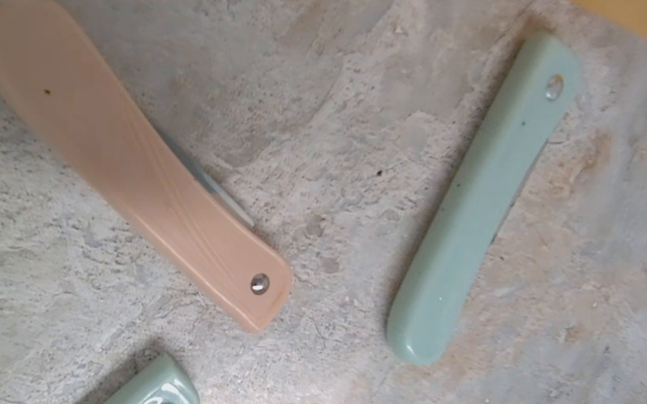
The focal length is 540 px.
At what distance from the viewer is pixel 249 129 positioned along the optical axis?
150 mm

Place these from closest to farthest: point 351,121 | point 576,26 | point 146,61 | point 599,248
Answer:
point 146,61 → point 351,121 → point 576,26 → point 599,248

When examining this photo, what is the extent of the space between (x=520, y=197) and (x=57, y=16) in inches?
5.96

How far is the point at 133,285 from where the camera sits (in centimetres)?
14.2

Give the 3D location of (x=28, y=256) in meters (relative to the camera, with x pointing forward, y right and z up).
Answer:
(0.127, -0.075, -0.012)

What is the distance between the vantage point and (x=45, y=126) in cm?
11.5

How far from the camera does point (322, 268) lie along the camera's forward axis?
6.69 inches

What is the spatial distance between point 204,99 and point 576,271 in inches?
5.95

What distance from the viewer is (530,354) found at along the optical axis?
0.219 metres

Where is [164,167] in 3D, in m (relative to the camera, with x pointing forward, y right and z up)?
(0.131, -0.039, 0.008)

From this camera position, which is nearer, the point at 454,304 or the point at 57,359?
the point at 57,359

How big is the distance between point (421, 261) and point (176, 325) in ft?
0.257

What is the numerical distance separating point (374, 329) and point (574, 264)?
8.1cm

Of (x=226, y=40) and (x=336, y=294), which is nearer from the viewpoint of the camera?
(x=226, y=40)

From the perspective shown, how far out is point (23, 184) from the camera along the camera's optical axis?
0.407ft

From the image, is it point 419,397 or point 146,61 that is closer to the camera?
point 146,61

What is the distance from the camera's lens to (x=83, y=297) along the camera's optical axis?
13.6 cm

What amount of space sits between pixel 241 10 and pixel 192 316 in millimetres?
78

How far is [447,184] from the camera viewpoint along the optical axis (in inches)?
7.31

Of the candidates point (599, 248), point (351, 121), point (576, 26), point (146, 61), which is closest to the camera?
point (146, 61)

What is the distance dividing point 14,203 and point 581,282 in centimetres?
19.7

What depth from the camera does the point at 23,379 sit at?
0.131m

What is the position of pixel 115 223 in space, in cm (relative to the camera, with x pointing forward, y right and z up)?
(13.7, -5.5, -0.5)
